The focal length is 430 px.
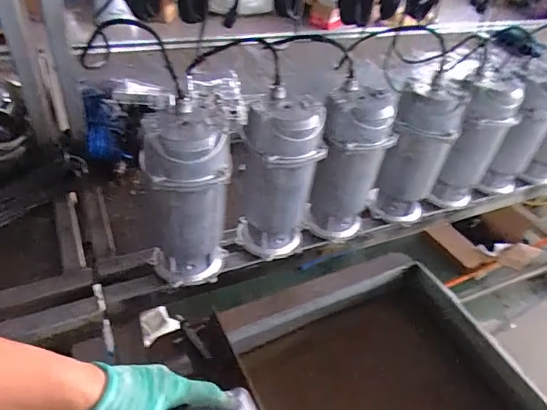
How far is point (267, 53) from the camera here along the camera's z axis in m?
1.56

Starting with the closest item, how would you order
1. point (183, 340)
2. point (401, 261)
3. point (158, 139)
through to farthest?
point (158, 139) < point (183, 340) < point (401, 261)

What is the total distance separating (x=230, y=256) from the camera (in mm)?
832

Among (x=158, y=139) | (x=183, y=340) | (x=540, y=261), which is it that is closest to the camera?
(x=158, y=139)

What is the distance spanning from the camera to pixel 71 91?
98.3cm

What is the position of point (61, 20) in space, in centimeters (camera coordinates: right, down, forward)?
(-43.8, -38.1, 88.3)

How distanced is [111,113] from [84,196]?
0.29m

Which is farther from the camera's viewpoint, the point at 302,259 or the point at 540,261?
the point at 540,261

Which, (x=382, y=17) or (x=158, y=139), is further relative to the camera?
(x=382, y=17)

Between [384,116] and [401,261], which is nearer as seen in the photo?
[384,116]

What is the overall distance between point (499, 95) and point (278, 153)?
19.11 inches

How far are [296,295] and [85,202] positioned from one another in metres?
0.49

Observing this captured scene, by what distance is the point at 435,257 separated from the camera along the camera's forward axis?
181.5 cm

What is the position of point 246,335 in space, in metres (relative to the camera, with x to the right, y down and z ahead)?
(-0.046, 0.226, 0.737)

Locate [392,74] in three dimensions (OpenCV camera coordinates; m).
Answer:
(0.397, -0.436, 1.421)

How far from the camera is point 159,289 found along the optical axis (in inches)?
29.67

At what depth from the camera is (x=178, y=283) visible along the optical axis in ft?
2.49

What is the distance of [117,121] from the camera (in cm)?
111.6

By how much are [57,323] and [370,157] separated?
23.52 inches

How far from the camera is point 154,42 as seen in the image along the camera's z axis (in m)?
1.48

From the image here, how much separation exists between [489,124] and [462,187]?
0.18 m

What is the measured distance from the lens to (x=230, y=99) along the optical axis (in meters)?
1.25

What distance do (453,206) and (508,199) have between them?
0.22 m
